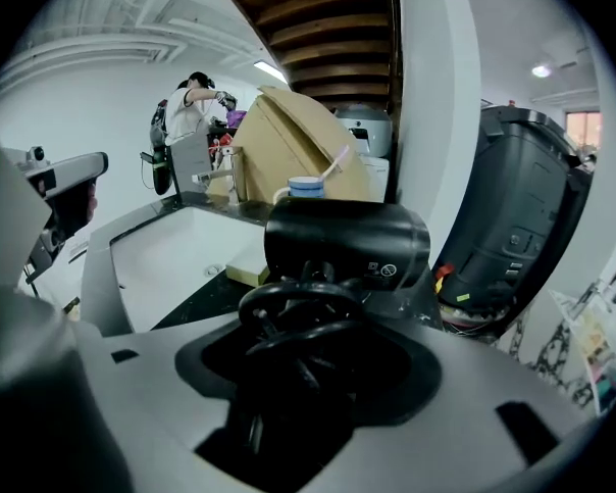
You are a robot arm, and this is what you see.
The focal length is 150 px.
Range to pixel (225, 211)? The camera is 39.4 centimeters from pixel (225, 211).
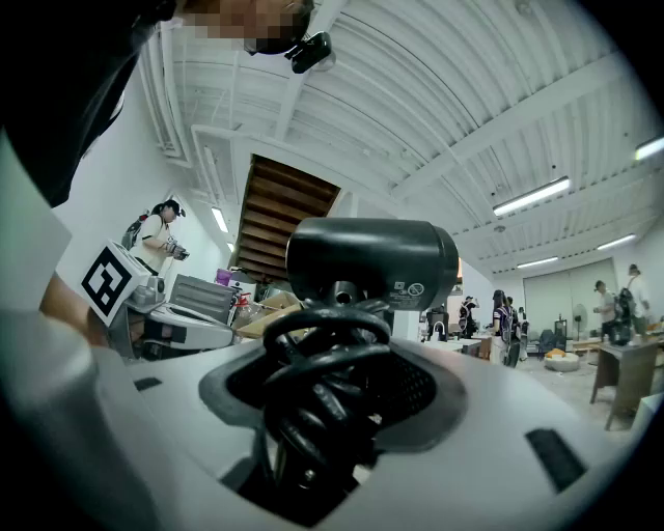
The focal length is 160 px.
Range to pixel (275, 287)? The camera is 213.9 centimeters from pixel (275, 287).
